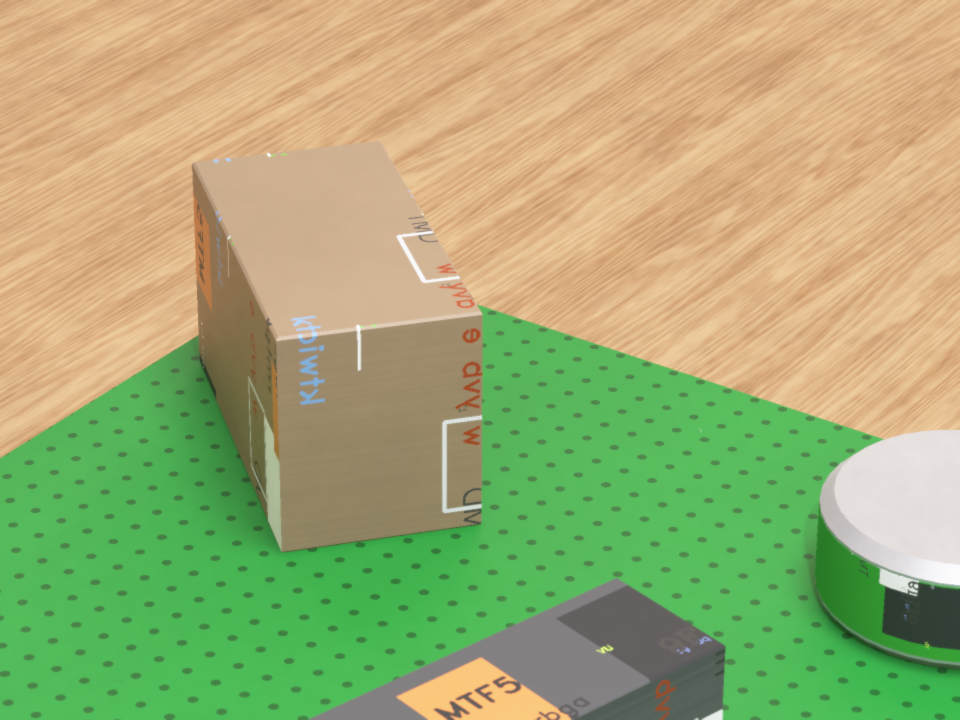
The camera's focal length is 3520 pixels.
Compared with the box at (338, 345), is point (165, 198) closer to the camera? Write 1 for yes and 0 for no. Answer: 0
Give the depth of point (907, 468) relative to the camera. Give it in m. Number only. Answer: 1.040
For my depth test, please say which of point (466, 267) and point (382, 408) is the farther object. Answer: point (466, 267)
I'm trying to figure out if point (408, 222) or point (951, 425) is closer to the camera. Which? Answer: point (408, 222)
In this picture, how far from the camera is point (826, 501), in m? Number only. Answer: 1.028
